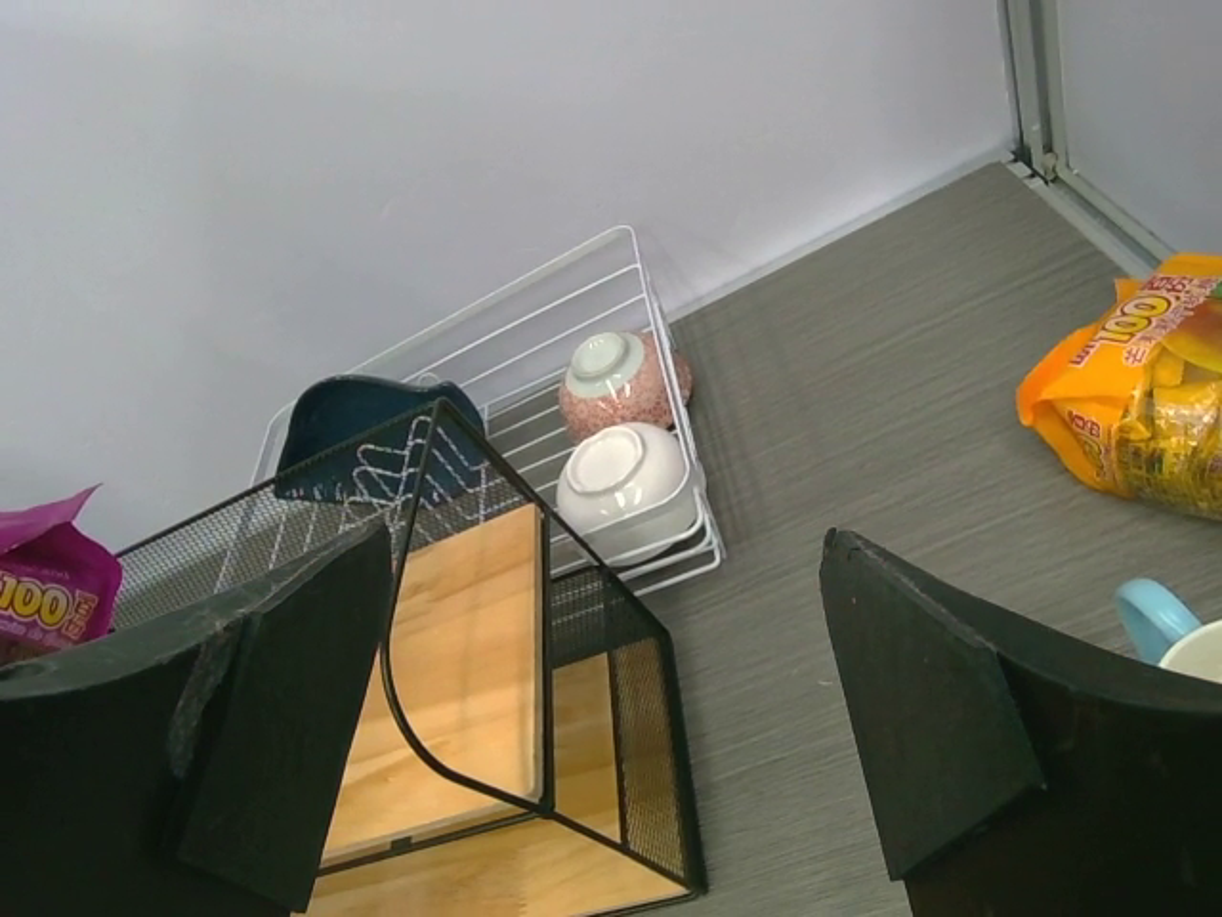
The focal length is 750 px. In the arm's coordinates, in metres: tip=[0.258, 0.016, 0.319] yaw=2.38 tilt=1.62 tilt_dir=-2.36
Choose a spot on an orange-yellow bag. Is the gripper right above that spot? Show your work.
Orange-yellow bag: at (1127, 396)
Spot straight below the gripper: (928, 890)
Error right in the image ~ 0.165 m
Error up in the image ~ 0.188 m
Image right, in the arm's axes = (cos(yaw), sin(yaw)) = (cos(2.38), sin(2.38)) = (-0.724, 0.690)
Image up, in the arm's axes = (-sin(yaw), cos(yaw)) = (-0.690, -0.724)
Move = error right * image right + error up * image up = 0.165 * (-0.724, 0.690) + 0.188 * (-0.690, -0.724) = (-0.249, -0.022) m
Goal = tip + move = (0.258, 0.016) + (-0.249, -0.022) = (0.009, -0.006) m
Distance to move = sqrt((-0.249)**2 + (-0.022)**2) = 0.250 m
Lined up (within 0.02 m)? 0.250 >= 0.02, so no
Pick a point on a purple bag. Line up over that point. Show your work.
Purple bag: at (62, 581)
Spot straight below the gripper: (928, 890)
Error right in the image ~ -0.257 m
Error up in the image ~ 0.078 m
Image right, in the arm's axes = (cos(yaw), sin(yaw)) = (cos(2.38), sin(2.38)) = (-0.724, 0.690)
Image up, in the arm's axes = (-sin(yaw), cos(yaw)) = (-0.690, -0.724)
Move = error right * image right + error up * image up = -0.257 * (-0.724, 0.690) + 0.078 * (-0.690, -0.724) = (0.132, -0.234) m
Goal = tip + move = (0.258, 0.016) + (0.132, -0.234) = (0.390, -0.218) m
Distance to move = sqrt(0.132**2 + (-0.234)**2) = 0.269 m
Lined up before moving (within 0.02 m)? 0.269 >= 0.02, so no
